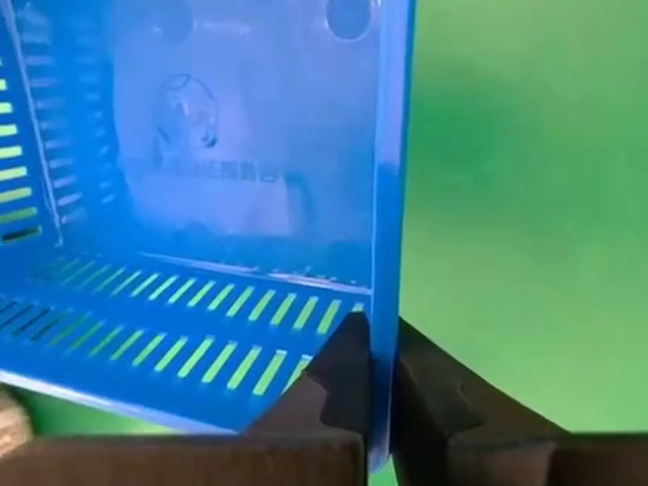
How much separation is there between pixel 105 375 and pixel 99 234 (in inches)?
3.29

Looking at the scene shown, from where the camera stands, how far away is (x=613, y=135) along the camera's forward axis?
0.181 meters

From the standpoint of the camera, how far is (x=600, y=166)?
185 mm

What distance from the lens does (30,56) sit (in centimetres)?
19.2

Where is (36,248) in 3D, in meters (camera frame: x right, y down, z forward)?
(-0.122, 0.003, 0.204)

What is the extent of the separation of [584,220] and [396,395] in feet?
0.477

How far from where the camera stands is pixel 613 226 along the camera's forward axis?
0.187m

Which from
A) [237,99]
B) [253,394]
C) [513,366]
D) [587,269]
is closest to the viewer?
[253,394]

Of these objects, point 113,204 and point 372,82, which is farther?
point 113,204

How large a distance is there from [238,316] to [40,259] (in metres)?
0.099

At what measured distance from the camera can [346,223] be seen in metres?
0.171

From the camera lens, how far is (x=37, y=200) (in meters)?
0.203

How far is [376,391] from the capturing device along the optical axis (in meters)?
0.086

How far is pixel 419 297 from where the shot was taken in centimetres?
23.1

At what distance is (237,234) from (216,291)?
0.94 inches

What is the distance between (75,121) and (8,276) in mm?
69

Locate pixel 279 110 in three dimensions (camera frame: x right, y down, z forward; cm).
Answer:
(-1.5, -4.6, 16.8)

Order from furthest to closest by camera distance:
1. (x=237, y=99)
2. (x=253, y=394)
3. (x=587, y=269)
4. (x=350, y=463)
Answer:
(x=587, y=269) → (x=237, y=99) → (x=253, y=394) → (x=350, y=463)

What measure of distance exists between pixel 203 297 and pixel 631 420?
18.7cm

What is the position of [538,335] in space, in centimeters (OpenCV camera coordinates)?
(9.6, 4.1, 20.8)

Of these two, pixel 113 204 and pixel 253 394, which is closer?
pixel 253 394

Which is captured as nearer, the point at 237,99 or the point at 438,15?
the point at 237,99

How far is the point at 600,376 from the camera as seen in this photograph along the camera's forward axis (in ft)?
0.656
